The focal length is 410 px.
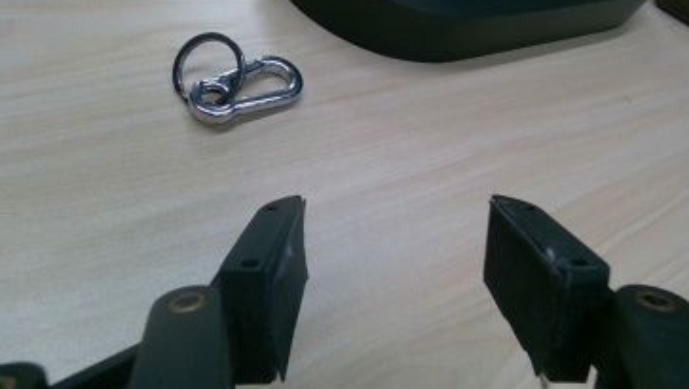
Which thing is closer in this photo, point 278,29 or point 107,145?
point 107,145

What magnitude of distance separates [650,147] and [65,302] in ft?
0.940

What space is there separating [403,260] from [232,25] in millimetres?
129

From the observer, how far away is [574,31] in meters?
0.253

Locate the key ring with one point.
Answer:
[238,80]

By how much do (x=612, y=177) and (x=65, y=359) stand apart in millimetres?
243

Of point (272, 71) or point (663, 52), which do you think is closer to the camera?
point (272, 71)

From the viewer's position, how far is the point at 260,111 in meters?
0.171

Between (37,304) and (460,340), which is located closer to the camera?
(37,304)

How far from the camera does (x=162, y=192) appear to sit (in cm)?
14.5

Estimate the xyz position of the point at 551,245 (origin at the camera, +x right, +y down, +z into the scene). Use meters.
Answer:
(0.039, 0.010, 0.075)

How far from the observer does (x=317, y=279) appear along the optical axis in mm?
144

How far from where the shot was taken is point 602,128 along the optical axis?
0.227 metres

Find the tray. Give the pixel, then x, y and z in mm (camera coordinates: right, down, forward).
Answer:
(467, 31), at (60, -79, 197)

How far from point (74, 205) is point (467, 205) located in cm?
14.6

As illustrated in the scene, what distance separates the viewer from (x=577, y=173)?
0.670ft

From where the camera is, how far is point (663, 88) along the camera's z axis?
0.866ft

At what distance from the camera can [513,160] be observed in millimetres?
196

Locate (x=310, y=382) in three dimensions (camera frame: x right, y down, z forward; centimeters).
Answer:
(-1.1, 5.9, 12.9)
